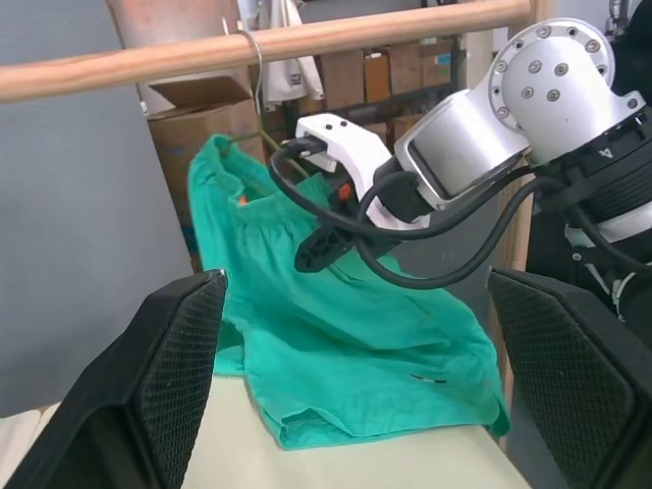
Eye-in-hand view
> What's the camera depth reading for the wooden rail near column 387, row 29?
13.3in
